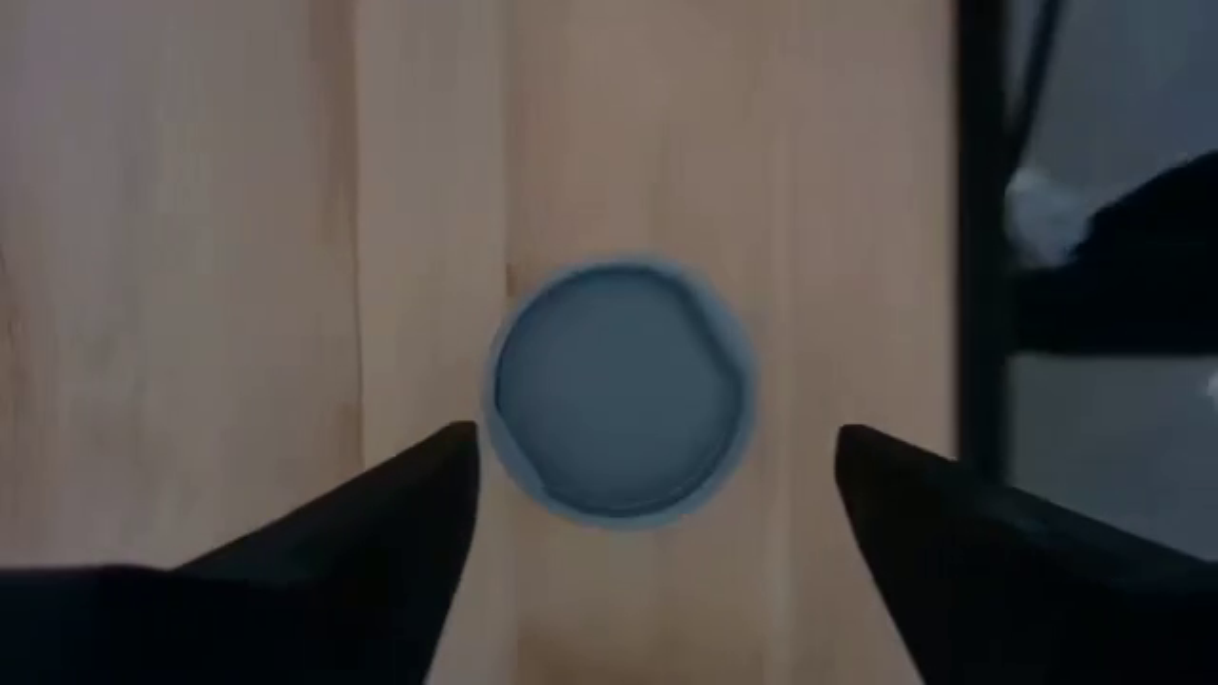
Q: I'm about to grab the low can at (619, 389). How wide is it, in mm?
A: To grasp the low can at (619, 389), the gripper must open about 68mm.
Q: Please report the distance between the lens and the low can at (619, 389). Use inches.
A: The low can at (619, 389) appears at a camera distance of 6in.
